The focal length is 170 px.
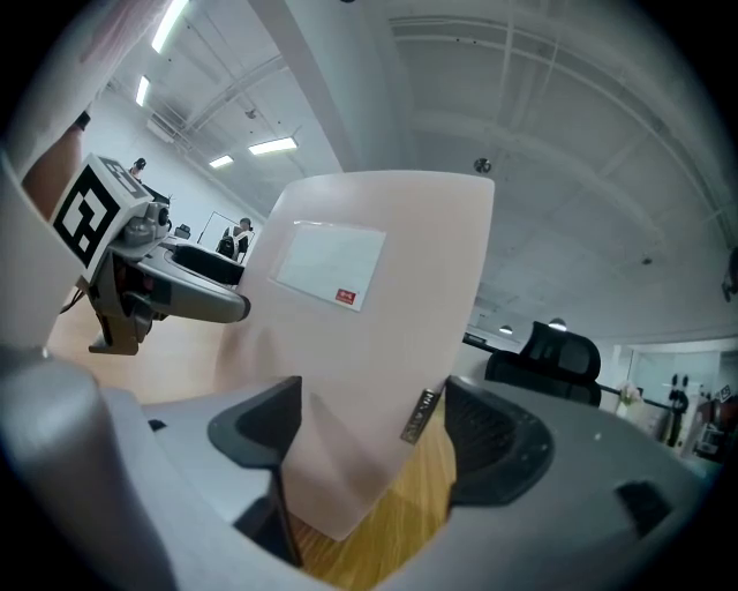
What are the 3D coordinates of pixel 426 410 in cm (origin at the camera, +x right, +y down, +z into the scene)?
(3.1, 6.3, 7.9)

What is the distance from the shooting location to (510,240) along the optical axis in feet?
9.37

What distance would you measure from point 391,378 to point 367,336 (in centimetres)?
2.7

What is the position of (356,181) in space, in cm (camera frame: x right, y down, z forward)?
(-0.8, -8.3, 11.9)

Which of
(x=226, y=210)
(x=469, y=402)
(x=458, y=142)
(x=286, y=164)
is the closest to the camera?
(x=469, y=402)

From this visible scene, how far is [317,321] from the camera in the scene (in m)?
0.11

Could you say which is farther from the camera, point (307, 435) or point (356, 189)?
point (356, 189)

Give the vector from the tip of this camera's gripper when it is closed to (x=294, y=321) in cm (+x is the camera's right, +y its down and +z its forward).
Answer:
(-4.3, -3.2, 0.6)

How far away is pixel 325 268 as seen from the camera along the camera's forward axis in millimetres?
114

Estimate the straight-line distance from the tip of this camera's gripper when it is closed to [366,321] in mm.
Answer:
36

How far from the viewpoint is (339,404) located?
0.307 ft

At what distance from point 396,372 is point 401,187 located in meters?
0.12

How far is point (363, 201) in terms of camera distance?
0.374 feet

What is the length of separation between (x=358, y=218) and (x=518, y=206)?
3.44 m

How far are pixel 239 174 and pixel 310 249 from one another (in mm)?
6222

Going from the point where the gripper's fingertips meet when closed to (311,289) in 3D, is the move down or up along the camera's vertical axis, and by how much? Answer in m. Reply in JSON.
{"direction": "up", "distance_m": 0.054}

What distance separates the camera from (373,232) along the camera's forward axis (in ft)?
0.35

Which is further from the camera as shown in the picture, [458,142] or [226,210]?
[226,210]

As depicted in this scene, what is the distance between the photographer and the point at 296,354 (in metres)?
0.11

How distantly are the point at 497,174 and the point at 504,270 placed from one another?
2613 mm

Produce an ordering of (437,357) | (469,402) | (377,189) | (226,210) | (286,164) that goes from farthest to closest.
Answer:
(226,210) → (286,164) → (377,189) → (437,357) → (469,402)

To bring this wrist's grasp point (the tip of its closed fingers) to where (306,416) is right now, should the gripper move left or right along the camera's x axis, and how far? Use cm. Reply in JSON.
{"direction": "left", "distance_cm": 3.3}

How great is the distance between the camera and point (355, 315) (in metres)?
0.10

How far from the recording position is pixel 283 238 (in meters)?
0.13

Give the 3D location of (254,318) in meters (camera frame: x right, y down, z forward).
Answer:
(-0.091, 0.022, 0.124)

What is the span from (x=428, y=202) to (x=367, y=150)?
182.3cm

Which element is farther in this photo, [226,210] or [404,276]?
[226,210]
